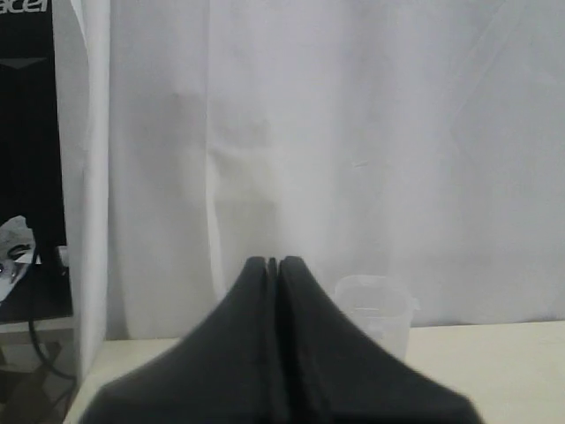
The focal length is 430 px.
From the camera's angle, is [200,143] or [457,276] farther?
[457,276]

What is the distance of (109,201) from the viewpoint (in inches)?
22.17

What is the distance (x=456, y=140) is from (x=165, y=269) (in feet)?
1.409

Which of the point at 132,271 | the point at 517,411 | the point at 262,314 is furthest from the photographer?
the point at 132,271

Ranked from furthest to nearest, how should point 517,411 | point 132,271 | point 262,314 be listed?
1. point 132,271
2. point 517,411
3. point 262,314

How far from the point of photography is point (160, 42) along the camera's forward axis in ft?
1.657

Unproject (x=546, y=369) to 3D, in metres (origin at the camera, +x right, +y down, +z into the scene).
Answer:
(0.348, 0.232, 0.574)

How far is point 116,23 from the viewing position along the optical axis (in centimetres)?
49.5

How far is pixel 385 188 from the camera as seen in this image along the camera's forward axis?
1.935 ft

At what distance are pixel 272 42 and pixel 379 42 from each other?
5.12 inches

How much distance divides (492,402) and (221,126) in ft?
1.527

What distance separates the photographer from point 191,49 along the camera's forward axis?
509 millimetres

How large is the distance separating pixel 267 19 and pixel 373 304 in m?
0.349

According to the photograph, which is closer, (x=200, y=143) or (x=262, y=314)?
(x=262, y=314)

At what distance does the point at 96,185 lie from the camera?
524mm

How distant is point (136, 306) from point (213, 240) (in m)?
0.157

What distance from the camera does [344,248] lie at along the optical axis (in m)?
0.615

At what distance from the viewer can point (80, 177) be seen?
52.0 cm

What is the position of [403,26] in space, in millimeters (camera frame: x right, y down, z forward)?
(147, -200, 527)

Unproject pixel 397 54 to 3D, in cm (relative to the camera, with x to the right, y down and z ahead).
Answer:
(14.3, -16.9, 53.6)

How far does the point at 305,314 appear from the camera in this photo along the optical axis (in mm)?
84

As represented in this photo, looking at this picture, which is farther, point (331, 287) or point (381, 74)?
point (331, 287)

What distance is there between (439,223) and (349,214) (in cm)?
13.0
